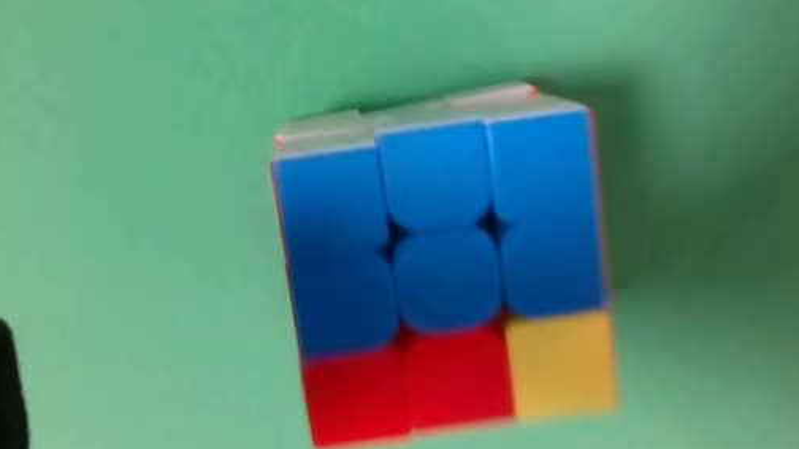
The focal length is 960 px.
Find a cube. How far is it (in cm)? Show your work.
Pixel: (441, 260)
Edges: (291, 283), (603, 241)
Span in the image = √((603 - 291)² + (283 - 241)²) = 315 px
Actual span ≈ 5.7 cm
Distance = focal length × actual span / span in the image = 960 × 5.7 / 315 = 17.4 cm
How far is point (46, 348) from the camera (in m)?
0.234
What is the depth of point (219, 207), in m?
0.230
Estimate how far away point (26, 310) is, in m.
0.232
